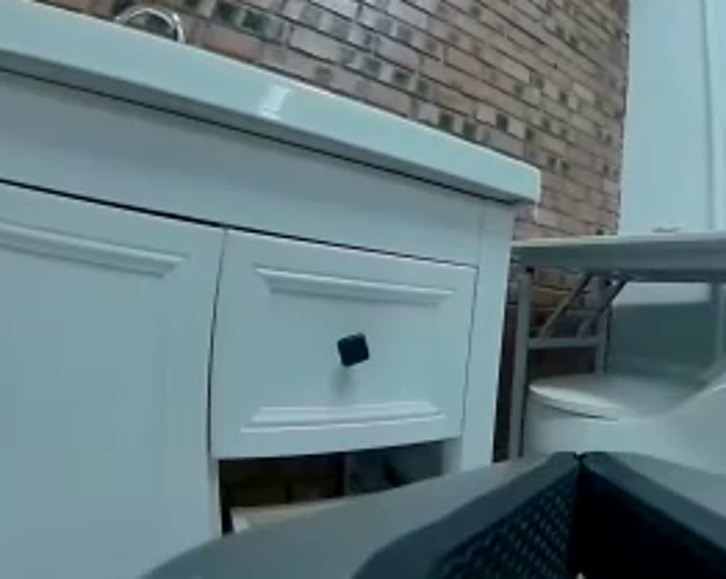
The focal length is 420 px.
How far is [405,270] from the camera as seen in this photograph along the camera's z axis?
1.607ft

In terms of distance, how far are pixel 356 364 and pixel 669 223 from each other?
1.073 m

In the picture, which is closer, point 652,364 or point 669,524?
point 669,524

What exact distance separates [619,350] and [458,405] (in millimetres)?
862

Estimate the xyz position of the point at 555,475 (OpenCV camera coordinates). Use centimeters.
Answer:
(4.3, 4.7, 9.2)

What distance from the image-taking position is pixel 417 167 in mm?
460

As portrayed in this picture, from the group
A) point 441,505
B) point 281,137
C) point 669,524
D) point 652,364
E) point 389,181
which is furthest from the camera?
point 652,364

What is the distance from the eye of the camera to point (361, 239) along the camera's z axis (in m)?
0.477

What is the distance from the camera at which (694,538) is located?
0.054 metres

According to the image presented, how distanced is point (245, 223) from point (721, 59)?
1.366 m

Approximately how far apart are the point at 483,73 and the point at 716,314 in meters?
0.925

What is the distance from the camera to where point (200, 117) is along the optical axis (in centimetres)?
41.1

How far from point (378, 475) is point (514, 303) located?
51.0cm

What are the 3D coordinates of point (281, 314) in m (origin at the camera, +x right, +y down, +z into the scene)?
(-0.083, 0.025, 0.460)

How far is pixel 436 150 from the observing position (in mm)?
457

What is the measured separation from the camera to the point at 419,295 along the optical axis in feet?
1.636

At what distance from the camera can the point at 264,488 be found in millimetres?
868

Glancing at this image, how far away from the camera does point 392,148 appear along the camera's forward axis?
1.447 ft

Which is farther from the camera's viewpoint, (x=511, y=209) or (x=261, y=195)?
(x=511, y=209)

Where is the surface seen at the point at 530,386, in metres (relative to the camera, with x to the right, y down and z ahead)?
(0.338, 0.215, 0.839)

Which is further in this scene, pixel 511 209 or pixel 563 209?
pixel 563 209

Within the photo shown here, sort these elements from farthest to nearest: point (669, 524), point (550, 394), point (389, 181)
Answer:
point (550, 394) > point (389, 181) > point (669, 524)

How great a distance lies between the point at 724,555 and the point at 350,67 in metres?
1.017
